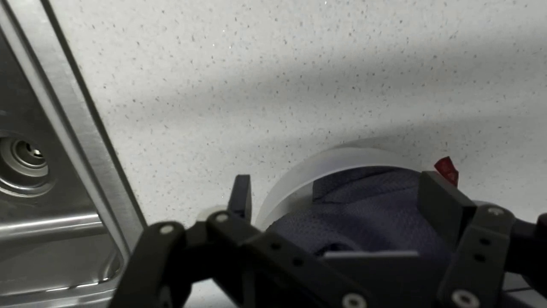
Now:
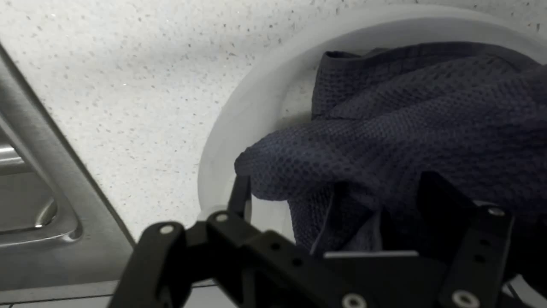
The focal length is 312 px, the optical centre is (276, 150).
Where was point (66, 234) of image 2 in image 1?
hidden
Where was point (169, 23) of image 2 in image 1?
[225, 146]
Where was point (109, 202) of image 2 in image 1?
hidden
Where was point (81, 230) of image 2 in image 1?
hidden
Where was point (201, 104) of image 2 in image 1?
hidden
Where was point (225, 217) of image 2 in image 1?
on the gripper
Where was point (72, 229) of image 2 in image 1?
hidden
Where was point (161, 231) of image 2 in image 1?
on the gripper
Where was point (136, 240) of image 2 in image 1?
hidden
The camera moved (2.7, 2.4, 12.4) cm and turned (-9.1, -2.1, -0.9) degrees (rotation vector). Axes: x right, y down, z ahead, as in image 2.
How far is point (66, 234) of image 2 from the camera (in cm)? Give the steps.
Same point in image 1: hidden, so can't triangulate
Depth by eye ≈ 32.2 cm
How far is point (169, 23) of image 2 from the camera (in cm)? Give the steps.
Same point in image 1: (225, 146)
Lens distortion: small
Corrected for the turn = (225, 146) rotated by (9.1, 2.1, 0.9) degrees = (236, 95)
Shift in y = 95 − 23 = 72 px
Pixels from centre = 95 − 150 = -55 px
Depth = (focal length × move down − pixels from centre × move ahead) / shift = (312 × 2.4 − (-55) × 12.4) / 72 = (748.8 − (-682)) / 72 = 1430.8 / 72 = 19.9 cm
